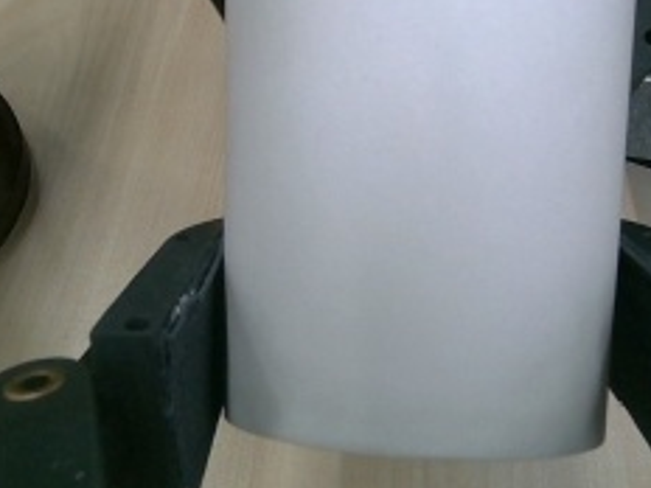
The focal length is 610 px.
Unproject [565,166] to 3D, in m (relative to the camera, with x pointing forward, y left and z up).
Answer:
(0.069, -0.028, 0.009)

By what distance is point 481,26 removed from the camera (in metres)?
0.065

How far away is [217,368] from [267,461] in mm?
90

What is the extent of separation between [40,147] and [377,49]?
17.7cm

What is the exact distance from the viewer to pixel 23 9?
0.245 metres

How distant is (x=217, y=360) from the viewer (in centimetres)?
8.5

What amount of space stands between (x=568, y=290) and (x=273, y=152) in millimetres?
39

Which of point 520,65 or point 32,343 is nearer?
point 520,65

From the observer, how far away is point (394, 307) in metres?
0.070

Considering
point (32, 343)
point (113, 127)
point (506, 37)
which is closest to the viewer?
point (506, 37)

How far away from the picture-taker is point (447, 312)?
69mm

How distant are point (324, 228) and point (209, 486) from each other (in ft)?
0.374

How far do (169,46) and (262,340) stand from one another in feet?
0.651

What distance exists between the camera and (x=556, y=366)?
71 millimetres

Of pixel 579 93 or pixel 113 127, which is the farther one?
pixel 113 127

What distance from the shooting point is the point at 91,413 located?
6.2 centimetres

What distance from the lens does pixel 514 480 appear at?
0.556 feet

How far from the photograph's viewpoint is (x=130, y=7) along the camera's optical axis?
0.835 ft

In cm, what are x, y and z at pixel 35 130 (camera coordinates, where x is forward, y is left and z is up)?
(21.5, 10.0, 4.0)

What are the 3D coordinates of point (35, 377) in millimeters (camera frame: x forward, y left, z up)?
(68, 31, -14)

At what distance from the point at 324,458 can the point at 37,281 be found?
9.8cm

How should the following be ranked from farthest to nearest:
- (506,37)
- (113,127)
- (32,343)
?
1. (113,127)
2. (32,343)
3. (506,37)
